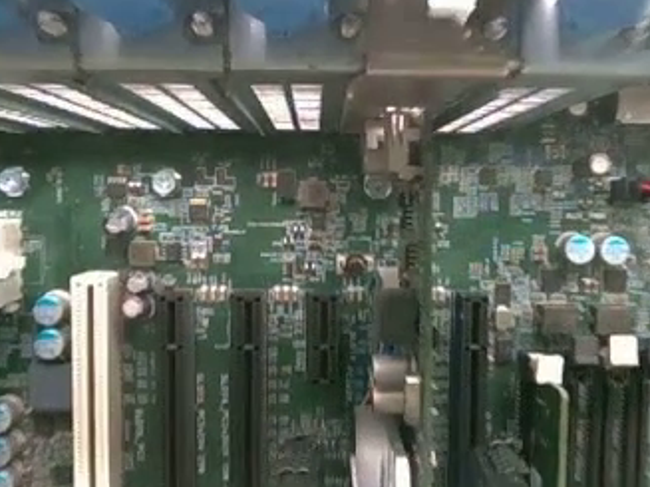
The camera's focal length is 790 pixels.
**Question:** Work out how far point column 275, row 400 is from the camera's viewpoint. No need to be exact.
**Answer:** 22 cm

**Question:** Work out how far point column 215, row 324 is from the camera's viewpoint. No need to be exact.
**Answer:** 22 cm

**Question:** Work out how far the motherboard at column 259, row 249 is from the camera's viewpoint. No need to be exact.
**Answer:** 22 cm

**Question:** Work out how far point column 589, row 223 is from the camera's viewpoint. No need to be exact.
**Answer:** 22 cm

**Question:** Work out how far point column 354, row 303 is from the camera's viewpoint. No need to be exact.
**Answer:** 22 cm

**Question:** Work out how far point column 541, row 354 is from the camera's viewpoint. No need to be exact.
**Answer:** 21 cm

